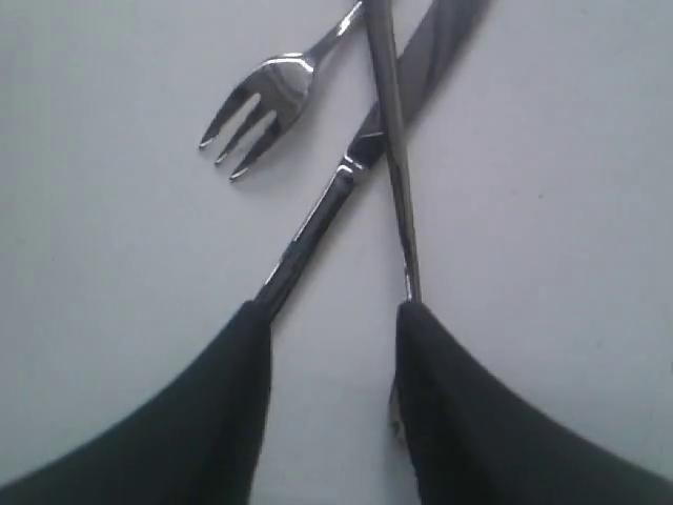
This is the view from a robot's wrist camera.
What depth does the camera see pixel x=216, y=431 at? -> Around 7.6 cm.
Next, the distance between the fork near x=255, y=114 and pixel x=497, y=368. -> Around 13.2 cm.
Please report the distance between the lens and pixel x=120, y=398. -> Around 21.3 cm.
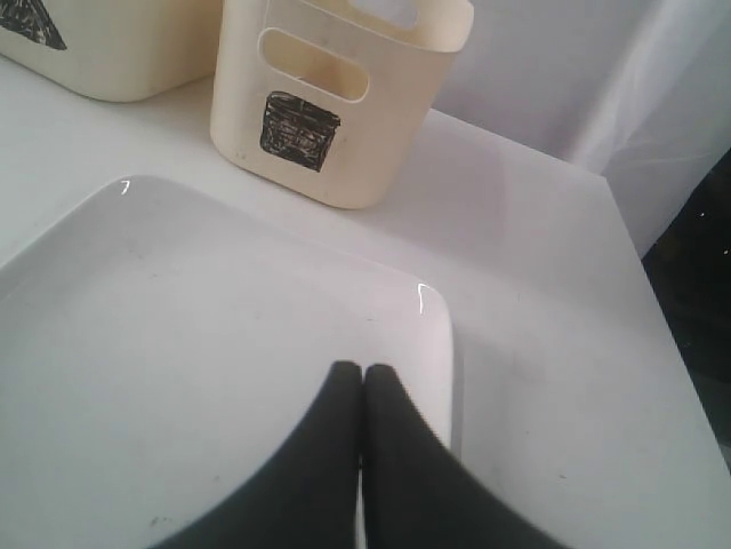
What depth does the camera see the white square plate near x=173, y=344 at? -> Around 31.4 cm.
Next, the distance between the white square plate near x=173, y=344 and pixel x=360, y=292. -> Around 13.6 cm.
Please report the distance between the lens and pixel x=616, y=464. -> Around 35.5 cm.
